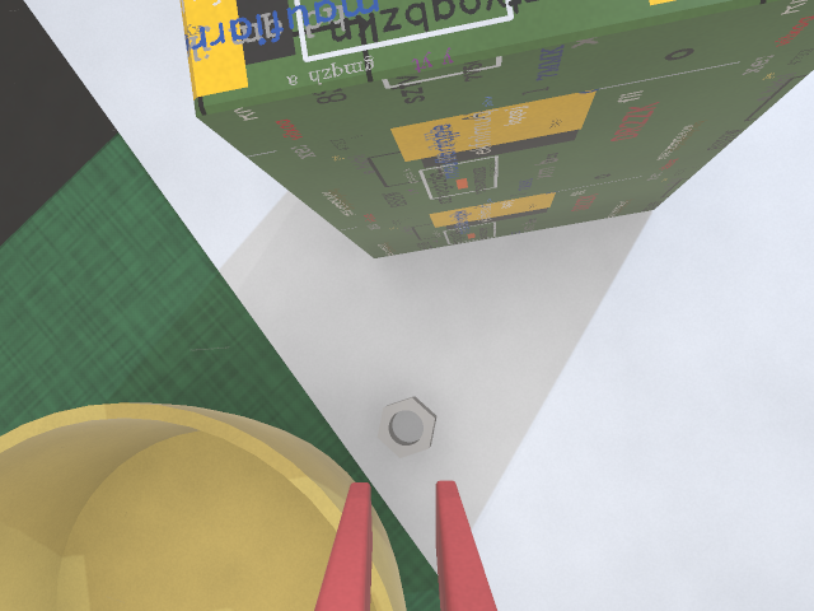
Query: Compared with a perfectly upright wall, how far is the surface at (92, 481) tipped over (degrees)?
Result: 12
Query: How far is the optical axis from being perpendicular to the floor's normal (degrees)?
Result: 82
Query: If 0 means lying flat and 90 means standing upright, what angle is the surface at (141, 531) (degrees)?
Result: 0
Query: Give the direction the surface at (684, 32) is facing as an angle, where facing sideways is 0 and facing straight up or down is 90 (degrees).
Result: 0
